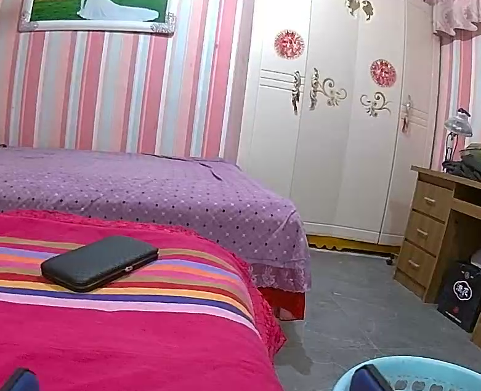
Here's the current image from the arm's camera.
pixel (8, 62) depth value: 8.9 feet
foreground pick, pixel (114, 296) vs pixel (373, 157): pixel (114, 296)
pixel (341, 252) distance to camera: 9.1 feet
true distance pixel (341, 252) to pixel (187, 97): 5.7 feet
sensor-to-pixel (459, 11) distance: 7.7 feet
nearer to lens (pixel (187, 97) / pixel (449, 149)): pixel (449, 149)
Euclidean pixel (449, 149)–pixel (373, 157): 2.0 feet
